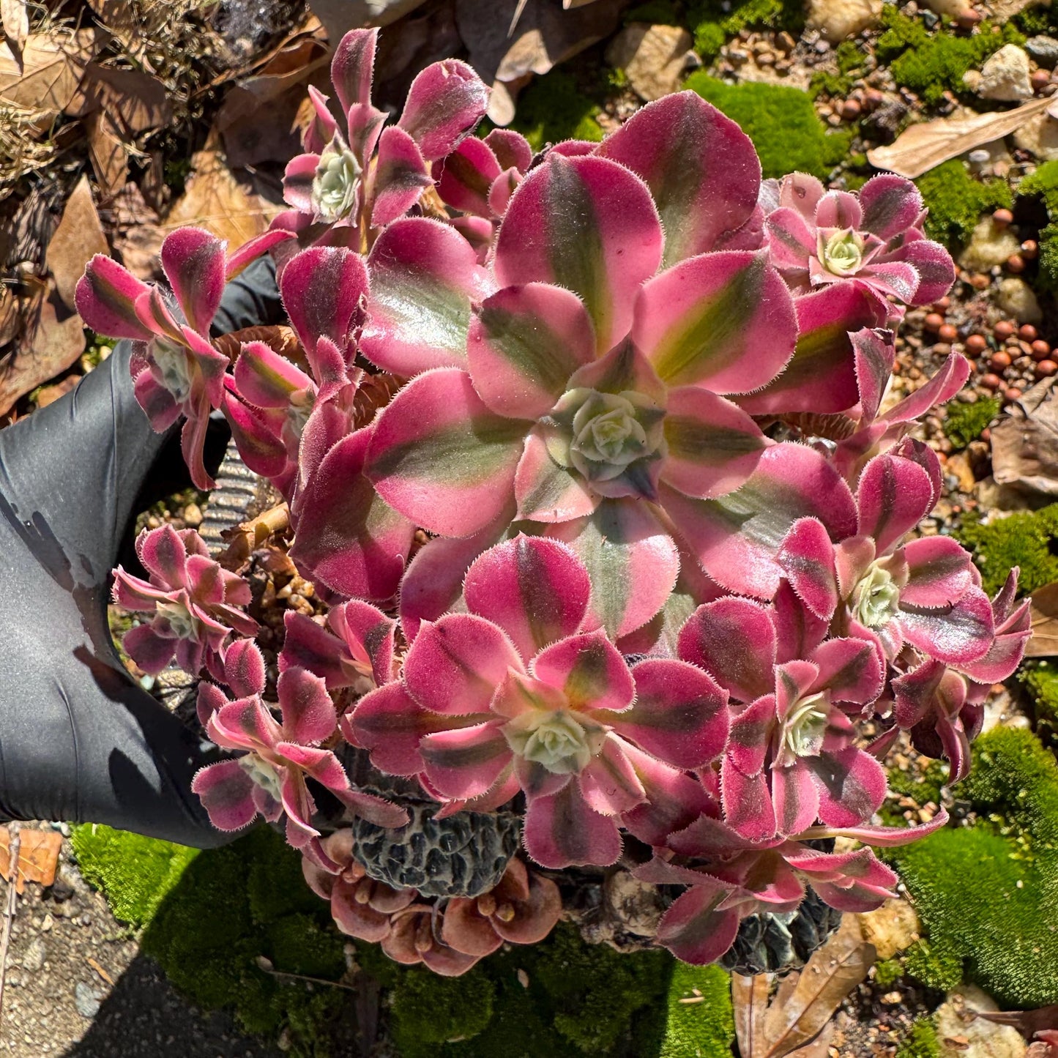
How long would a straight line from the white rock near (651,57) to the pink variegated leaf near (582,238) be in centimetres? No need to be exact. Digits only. 29
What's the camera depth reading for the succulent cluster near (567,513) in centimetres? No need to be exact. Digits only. 32
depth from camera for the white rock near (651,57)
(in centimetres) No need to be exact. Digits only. 57
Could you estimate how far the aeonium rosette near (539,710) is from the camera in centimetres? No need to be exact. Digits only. 32
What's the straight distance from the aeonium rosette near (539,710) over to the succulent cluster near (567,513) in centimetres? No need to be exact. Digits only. 4
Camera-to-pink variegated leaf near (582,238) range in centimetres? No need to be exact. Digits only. 31
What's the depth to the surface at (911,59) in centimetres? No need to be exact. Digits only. 56
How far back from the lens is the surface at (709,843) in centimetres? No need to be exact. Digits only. 33
